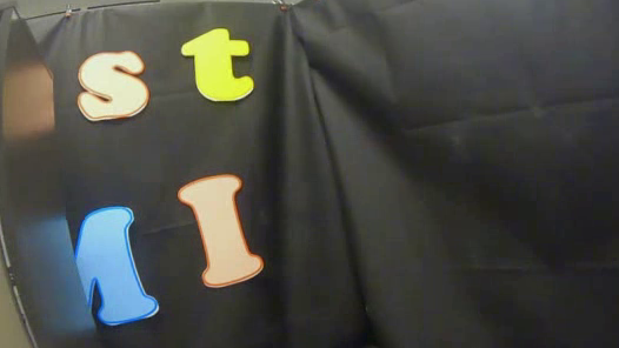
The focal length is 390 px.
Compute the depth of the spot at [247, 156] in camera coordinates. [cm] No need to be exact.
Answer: approximately 100 cm
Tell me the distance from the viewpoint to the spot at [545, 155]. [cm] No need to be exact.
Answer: approximately 59 cm
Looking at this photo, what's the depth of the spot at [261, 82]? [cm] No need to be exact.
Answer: approximately 109 cm
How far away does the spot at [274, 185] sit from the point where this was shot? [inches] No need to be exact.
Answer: approximately 40 in
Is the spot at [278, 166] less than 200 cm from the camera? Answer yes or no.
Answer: yes
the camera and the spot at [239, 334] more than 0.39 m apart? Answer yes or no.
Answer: yes
